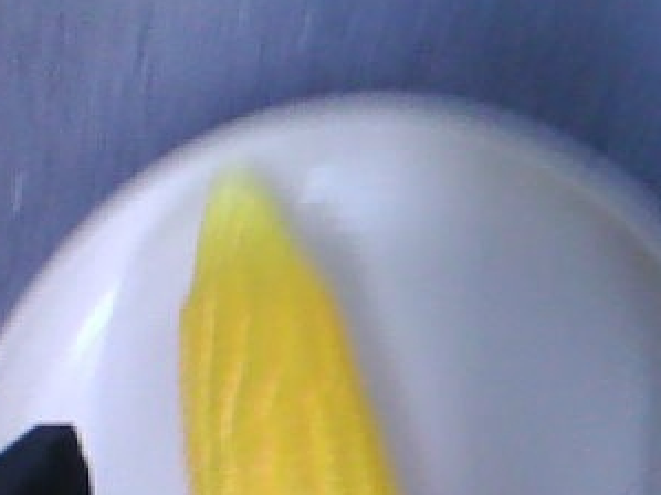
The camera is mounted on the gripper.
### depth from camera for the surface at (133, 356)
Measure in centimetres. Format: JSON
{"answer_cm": 27.9}

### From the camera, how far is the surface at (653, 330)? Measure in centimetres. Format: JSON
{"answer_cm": 24.2}

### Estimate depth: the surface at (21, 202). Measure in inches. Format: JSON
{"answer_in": 12.6}

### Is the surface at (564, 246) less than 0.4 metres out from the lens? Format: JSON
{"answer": true}

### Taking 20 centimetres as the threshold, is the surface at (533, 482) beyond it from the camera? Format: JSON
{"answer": true}

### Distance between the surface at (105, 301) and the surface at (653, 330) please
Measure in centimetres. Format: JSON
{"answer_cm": 13.7}

